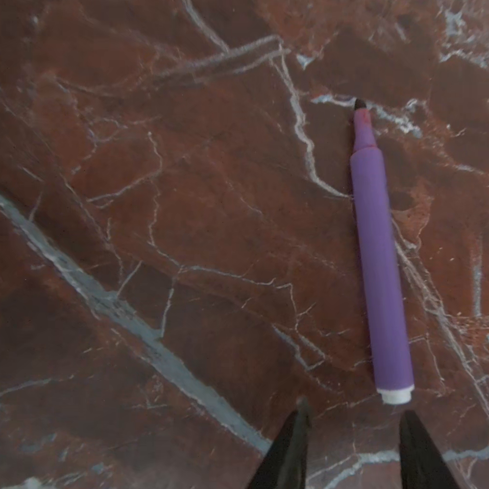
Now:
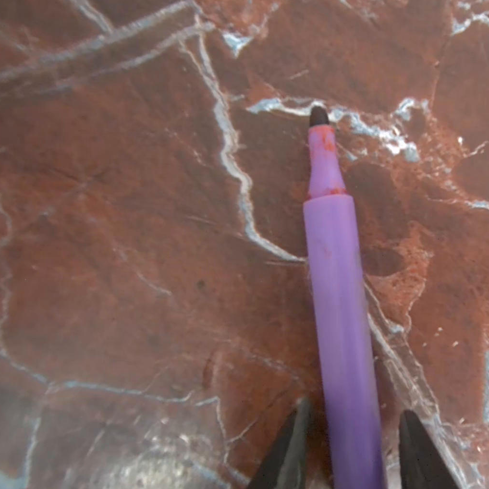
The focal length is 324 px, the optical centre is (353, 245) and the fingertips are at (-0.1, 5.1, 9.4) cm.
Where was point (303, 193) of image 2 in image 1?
[349, 151]
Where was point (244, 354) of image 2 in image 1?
[309, 256]
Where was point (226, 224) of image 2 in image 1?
[297, 170]
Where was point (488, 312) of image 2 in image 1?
[473, 240]
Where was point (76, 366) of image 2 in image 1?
[198, 256]
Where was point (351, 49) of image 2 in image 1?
[376, 68]
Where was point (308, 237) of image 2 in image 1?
[353, 178]
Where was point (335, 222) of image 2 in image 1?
[372, 165]
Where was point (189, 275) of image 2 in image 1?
[273, 201]
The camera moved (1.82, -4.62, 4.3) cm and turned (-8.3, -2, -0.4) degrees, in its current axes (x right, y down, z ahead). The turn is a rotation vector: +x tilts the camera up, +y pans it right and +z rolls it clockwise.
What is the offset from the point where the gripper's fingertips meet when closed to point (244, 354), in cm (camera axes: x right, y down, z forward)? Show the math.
Same point in image 1: (309, 256)
Lens distortion: small
Without the rotation = (309, 256) rotated by (8.3, 2, 0.4) degrees = (320, 209)
Parallax in y = 209 - 354 = -145 px
Pixels from centre = 209 - 245 = -36 px
Depth = (focal length * move down - pixels from centre * move ahead) / parallax = (324 * (-4.62) - (-36) * 4.3) / (-145) = (-1496.88 - (-154.8)) / (-145) = -1342.08 / (-145) = 9.3 cm
Right of the camera: about -3.1 cm
Down from the camera: about 2.9 cm
From the fingertips = (right, down, depth) - fingertips = (-3.1, 2.9, 9.3) - (-0.1, 5.1, 9.4) = (-3.0, -2.2, -0.1) cm
If I closed now, would that point be between the fingertips? no
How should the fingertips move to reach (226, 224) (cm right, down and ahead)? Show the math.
Same point in image 1: (297, 170)
Lens distortion: small
Without the rotation = (297, 170) rotated by (8.3, 2, 0.4) degrees = (307, 119)
Parallax in y = 119 - 224 = -105 px
Pixels from centre = 119 - 245 = -126 px
Depth = (focal length * move down - pixels from centre * move ahead) / parallax = (324 * (-4.62) - (-126) * 4.3) / (-105) = (-1496.88 - (-541.8)) / (-105) = -955.08 / (-105) = 9.1 cm
Right of the camera = (x - centre x) * depth / focal length = (226 - 353) * 9.1 / 324 = -3.6 cm
Down from the camera = (y - centre y) * depth / focal length = (224 - 245) * 9.1 / 324 = -0.6 cm
From the fingertips = (right, down, depth) - fingertips = (-3.6, -0.6, 9.1) - (-0.1, 5.1, 9.4) = (-3.5, -5.7, -0.3) cm
If I closed now, would that point be between the fingertips? no
